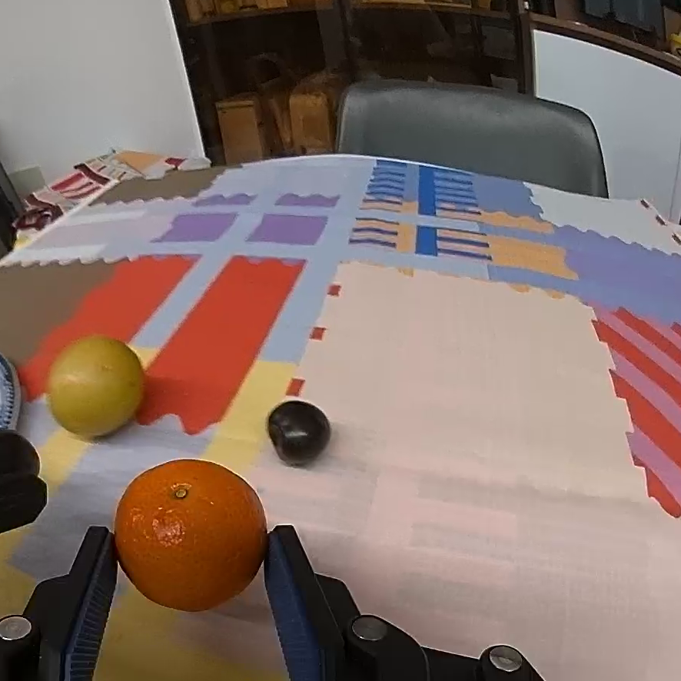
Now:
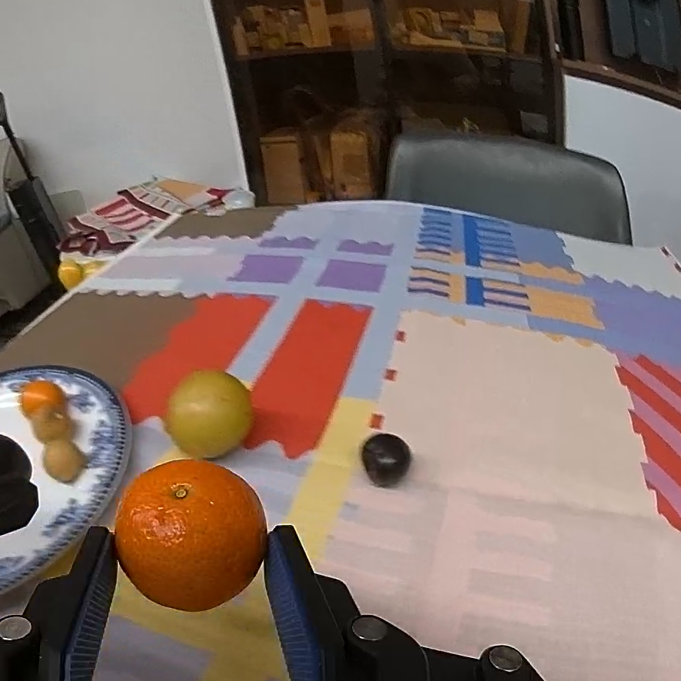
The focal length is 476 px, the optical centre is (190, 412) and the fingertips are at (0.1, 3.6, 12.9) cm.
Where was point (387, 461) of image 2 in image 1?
[296, 435]
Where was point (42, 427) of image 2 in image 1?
out of view
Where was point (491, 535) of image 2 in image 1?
[434, 526]
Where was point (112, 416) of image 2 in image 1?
[4, 393]
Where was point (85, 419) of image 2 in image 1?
out of view
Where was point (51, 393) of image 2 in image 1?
out of view
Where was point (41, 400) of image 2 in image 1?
out of view
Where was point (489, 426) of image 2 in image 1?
[437, 391]
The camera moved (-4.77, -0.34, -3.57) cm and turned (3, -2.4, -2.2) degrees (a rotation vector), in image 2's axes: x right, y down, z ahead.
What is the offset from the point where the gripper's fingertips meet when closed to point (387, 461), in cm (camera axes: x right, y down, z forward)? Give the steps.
Match in image 1: (296, 435)
Lens distortion: too large to triangulate
Depth ~ 22.2 cm
Right of the camera ~ 9.8 cm
Down from the camera ~ 2.4 cm
Offset = (right, down, depth) - fingertips = (9.8, 2.4, 22.2) - (0.1, 3.6, 12.9) = (9.7, -1.2, 9.3) cm
Is that point where the fingertips would close? no
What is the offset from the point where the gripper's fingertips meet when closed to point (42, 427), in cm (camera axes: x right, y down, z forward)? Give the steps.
Match in image 1: out of view, so can't triangulate
Depth ~ 29.7 cm
Right of the camera ~ -9.6 cm
Down from the camera ~ 1.0 cm
Offset = (right, down, depth) - fingertips = (-9.6, 1.0, 29.7) - (0.1, 3.6, 12.9) = (-9.7, -2.6, 16.8) cm
Is that point where the fingertips would close? no
